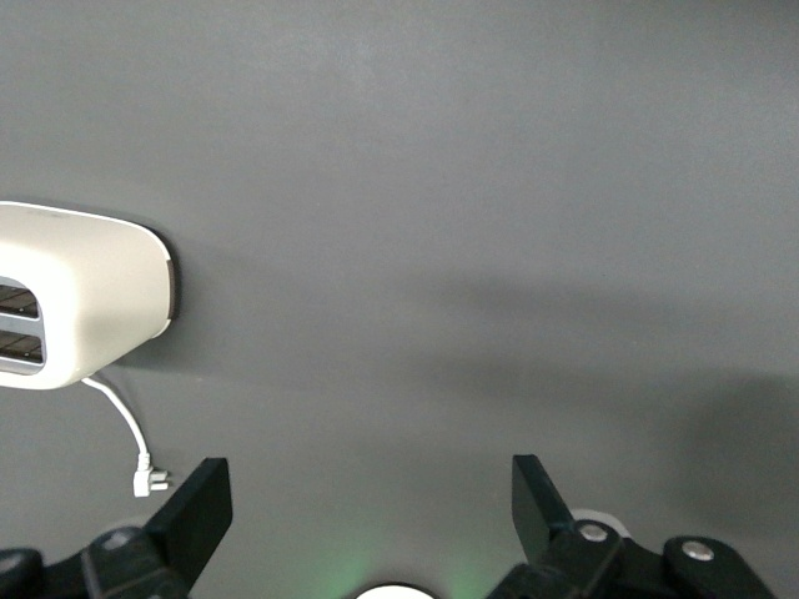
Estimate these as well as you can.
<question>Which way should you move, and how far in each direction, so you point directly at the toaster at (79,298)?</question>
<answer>left 263 millimetres / up 46 millimetres</answer>
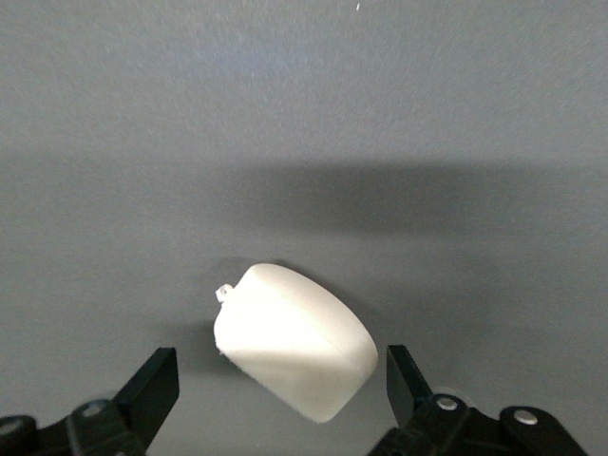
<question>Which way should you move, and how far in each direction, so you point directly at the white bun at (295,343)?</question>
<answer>right 6 millimetres / up 23 millimetres</answer>
